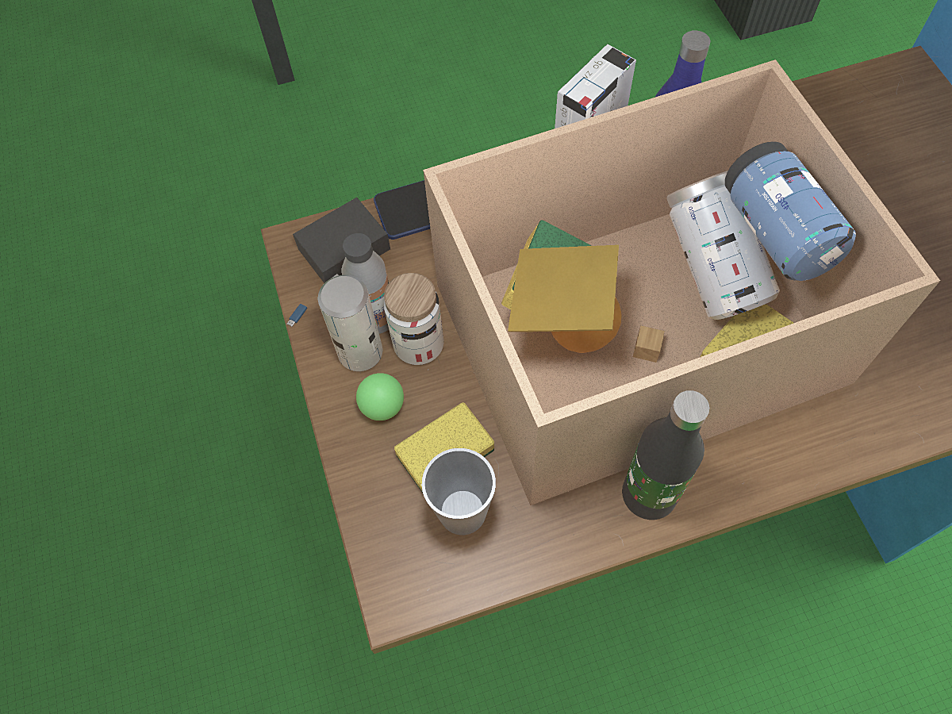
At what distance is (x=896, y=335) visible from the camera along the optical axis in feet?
3.33

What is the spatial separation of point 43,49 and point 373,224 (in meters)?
1.94

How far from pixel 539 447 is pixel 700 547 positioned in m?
1.11

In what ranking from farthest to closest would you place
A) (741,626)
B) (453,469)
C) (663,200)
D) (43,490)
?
(43,490), (741,626), (663,200), (453,469)

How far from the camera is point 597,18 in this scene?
97.41 inches

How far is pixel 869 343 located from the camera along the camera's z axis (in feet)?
2.88

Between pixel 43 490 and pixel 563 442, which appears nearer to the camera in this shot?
pixel 563 442

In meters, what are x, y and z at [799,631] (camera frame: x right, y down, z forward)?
(0.634, 0.537, 1.691)

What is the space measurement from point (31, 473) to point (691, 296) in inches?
60.10

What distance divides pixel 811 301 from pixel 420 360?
0.46 meters

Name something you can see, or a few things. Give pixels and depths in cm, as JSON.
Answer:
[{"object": "cube", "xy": [648, 343], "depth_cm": 98.4}, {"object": "jar", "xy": [413, 318], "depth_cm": 91.6}]

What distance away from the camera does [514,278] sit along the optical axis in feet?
3.02

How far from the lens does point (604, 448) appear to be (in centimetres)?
85.6

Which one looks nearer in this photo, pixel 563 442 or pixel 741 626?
pixel 563 442

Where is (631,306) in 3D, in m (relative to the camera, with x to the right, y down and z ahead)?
(0.188, -0.061, 1.039)

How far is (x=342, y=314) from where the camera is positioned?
895mm

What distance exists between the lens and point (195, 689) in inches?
65.78

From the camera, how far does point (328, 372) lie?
1.01 meters
